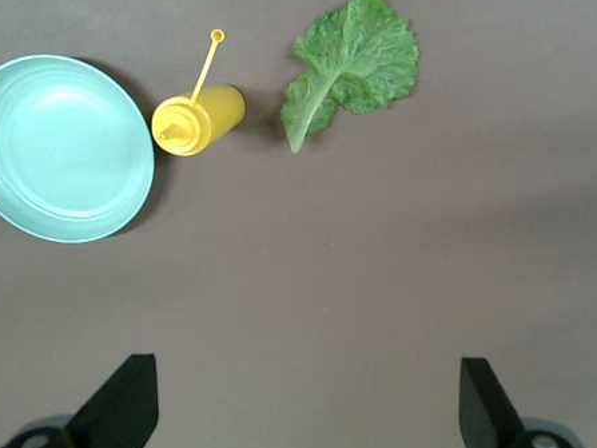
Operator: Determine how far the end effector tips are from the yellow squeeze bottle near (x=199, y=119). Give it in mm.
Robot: About 285 mm straight-line.
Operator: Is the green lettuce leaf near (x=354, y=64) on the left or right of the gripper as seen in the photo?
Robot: Easy: right.
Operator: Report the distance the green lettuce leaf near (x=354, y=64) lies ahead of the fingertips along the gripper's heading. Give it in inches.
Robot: 14.4 in more.
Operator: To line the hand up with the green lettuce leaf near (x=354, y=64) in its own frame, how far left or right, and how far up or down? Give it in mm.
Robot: It's 21 mm right and 133 mm up.
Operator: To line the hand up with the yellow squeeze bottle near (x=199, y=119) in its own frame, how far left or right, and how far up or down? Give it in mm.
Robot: Go 103 mm left and 79 mm up.
